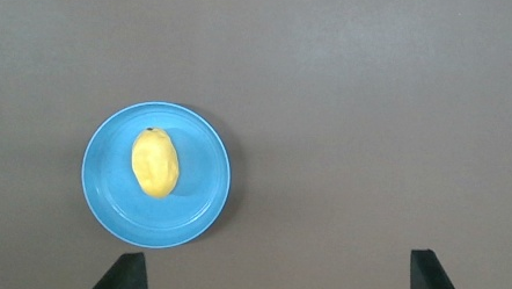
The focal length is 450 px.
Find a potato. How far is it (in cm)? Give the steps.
Location: (155, 161)
Endpoints: (155, 128), (155, 197)
Apparent size = 197 - 128 = 69 px
True size ~ 8.9 cm
Distance = focal length * true size / apparent size = 450 * 8.9 / 69 = 58.0 cm
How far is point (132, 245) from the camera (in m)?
0.625
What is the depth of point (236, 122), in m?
0.625
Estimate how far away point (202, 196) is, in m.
0.619
